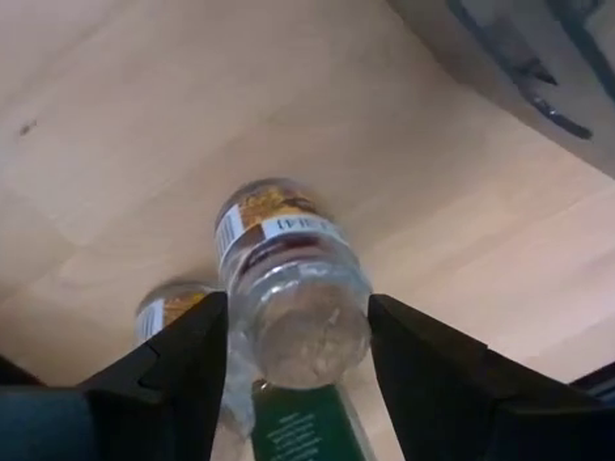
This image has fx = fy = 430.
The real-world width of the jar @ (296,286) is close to 33 mm.
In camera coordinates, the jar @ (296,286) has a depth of 99 mm.
